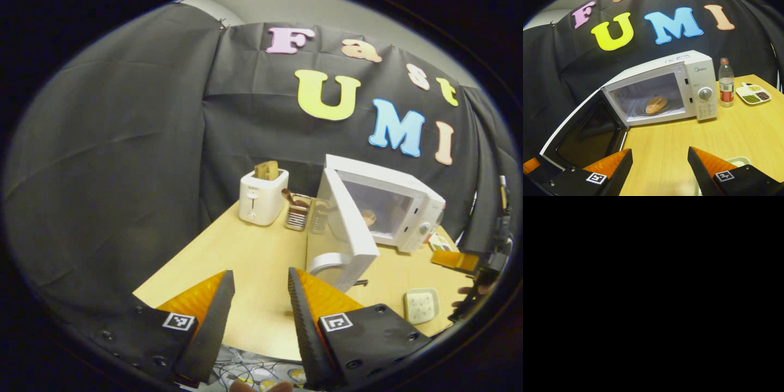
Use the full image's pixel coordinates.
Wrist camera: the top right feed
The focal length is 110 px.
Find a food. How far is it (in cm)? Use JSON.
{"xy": [656, 105], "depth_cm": 46.0}
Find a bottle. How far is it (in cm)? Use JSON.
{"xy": [726, 82], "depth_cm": 35.3}
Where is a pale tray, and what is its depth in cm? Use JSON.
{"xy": [737, 161], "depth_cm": 20.2}
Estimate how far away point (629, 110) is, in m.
0.520
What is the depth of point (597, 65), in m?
0.686
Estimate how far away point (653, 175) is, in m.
0.263
